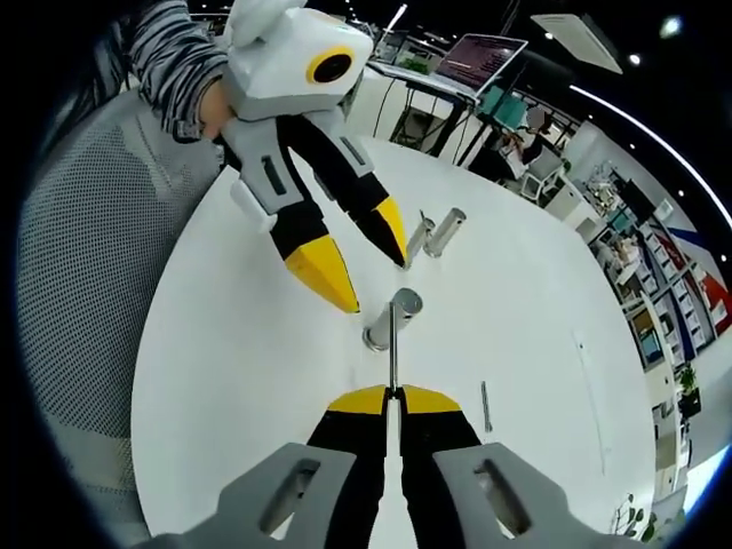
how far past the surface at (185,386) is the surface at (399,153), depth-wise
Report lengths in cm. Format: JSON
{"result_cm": 33.7}
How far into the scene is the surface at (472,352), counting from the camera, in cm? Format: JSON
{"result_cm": 22.6}
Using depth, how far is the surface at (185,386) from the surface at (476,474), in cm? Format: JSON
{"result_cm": 18.3}
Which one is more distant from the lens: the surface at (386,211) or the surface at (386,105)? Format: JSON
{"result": "surface at (386,105)"}
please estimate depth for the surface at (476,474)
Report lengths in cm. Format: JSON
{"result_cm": 4.3}
